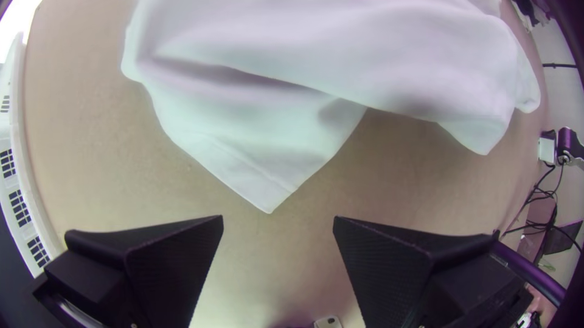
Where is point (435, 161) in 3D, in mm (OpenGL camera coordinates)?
(149, 6, -156)

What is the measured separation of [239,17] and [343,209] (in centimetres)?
16.2

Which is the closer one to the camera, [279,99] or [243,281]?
[279,99]

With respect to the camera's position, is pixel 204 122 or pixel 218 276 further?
pixel 218 276

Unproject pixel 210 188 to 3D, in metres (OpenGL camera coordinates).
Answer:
(-0.050, -0.015, -0.150)

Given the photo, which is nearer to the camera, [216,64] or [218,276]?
[216,64]

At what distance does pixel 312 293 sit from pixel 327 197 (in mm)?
100

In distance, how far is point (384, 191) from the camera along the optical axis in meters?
0.16

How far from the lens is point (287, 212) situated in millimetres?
156

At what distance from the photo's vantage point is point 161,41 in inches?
4.52

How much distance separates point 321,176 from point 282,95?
0.214 ft

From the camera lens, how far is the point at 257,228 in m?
0.16

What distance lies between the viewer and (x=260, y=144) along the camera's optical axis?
0.14 meters

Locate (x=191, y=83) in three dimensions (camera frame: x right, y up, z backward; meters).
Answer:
(-0.057, 0.057, -0.124)

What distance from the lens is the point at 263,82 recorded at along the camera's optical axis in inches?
4.88

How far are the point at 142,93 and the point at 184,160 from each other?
0.07 m

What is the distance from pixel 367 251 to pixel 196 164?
0.411 feet

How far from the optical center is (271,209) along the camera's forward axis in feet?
0.51

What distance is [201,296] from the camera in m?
0.17

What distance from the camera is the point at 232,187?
15.0 cm

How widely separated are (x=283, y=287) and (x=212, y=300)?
7.4 centimetres
